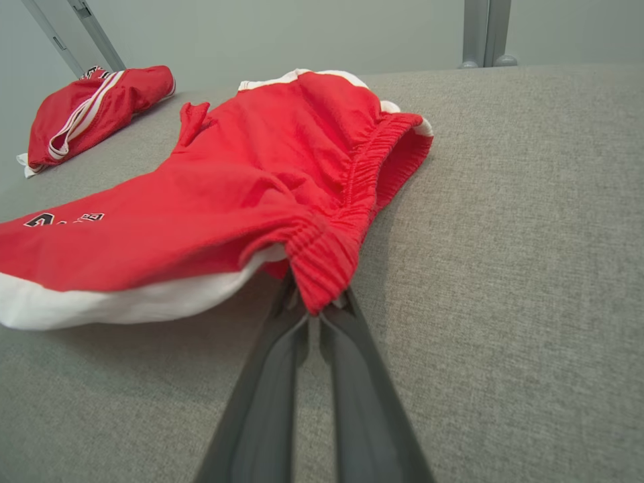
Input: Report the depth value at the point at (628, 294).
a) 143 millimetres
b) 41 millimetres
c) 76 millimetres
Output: a
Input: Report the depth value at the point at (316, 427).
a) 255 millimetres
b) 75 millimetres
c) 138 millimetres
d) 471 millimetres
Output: c
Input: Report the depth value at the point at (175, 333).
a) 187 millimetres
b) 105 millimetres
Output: a
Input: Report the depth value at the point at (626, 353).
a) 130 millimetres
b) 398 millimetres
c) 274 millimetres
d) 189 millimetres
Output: a
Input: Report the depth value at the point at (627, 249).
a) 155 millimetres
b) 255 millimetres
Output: a
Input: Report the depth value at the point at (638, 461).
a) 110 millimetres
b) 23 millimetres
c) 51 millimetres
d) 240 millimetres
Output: a
